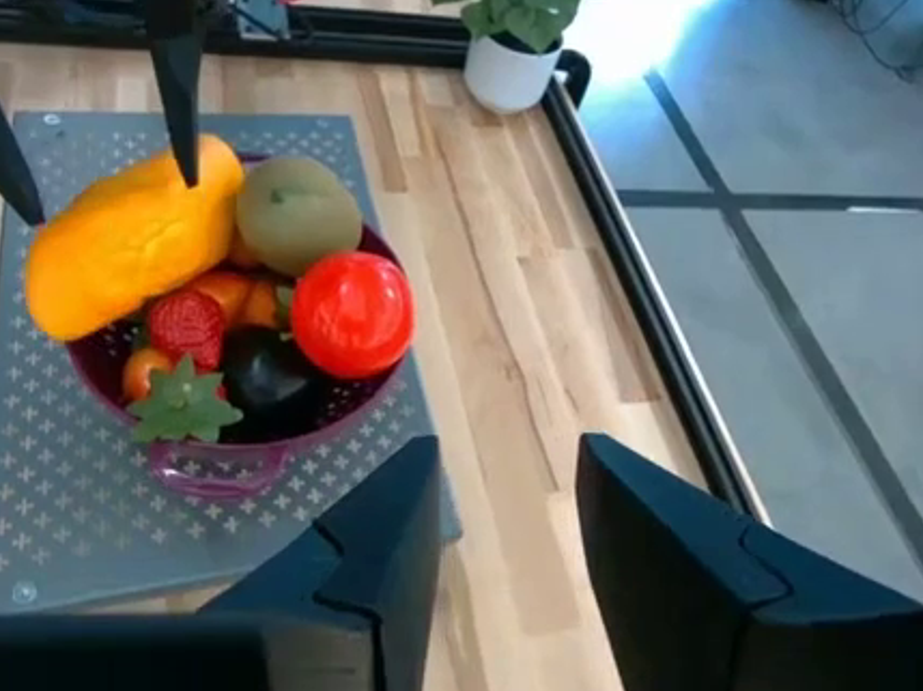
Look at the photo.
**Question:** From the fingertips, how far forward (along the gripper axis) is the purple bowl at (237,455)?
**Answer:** 14.7 centimetres or so.

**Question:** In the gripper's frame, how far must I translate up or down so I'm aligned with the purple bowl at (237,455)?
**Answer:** Go 7.8 centimetres down.

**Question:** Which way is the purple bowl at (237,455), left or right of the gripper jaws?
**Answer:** Left!

